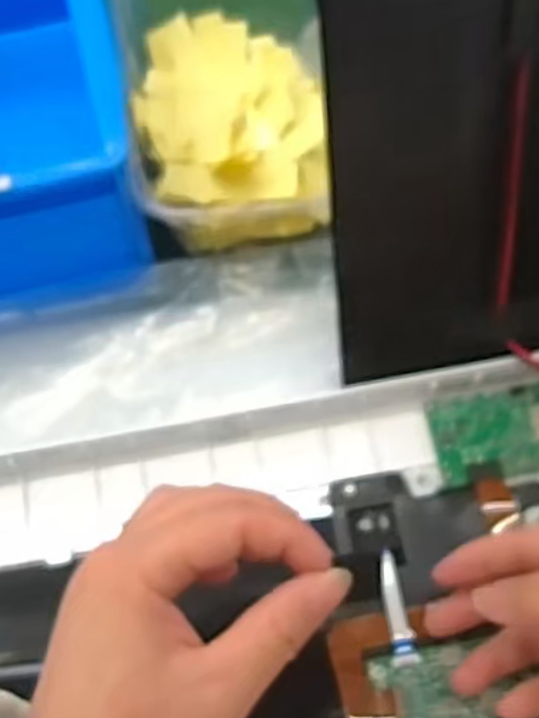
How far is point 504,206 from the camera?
31.5 cm

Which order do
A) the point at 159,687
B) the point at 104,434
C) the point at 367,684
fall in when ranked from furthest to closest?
1. the point at 104,434
2. the point at 367,684
3. the point at 159,687

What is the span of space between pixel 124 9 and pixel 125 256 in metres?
0.126

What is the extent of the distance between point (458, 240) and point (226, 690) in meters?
0.186

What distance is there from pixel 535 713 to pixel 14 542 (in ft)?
0.697

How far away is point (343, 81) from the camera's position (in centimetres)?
28.4

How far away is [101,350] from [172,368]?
0.107 feet

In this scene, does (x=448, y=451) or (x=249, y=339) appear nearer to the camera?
(x=448, y=451)

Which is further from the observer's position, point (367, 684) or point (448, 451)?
point (448, 451)

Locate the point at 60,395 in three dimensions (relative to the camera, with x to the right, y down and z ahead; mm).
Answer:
(-91, 18, 379)

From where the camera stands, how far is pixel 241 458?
35.3 centimetres

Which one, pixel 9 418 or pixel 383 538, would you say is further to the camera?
pixel 9 418

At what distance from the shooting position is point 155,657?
8.08 inches

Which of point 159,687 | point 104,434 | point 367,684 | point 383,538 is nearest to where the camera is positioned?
point 159,687

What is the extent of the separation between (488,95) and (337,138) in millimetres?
51

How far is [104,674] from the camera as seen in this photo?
202mm

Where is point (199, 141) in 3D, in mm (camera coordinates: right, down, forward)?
(-31, -97, 413)

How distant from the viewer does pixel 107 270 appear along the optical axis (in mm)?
391

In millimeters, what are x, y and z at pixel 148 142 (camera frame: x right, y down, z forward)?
(-54, -96, 412)

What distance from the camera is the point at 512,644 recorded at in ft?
0.921

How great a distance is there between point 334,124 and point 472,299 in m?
0.087

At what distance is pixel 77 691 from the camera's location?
0.661 ft

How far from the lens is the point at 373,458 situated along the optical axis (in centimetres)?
34.8
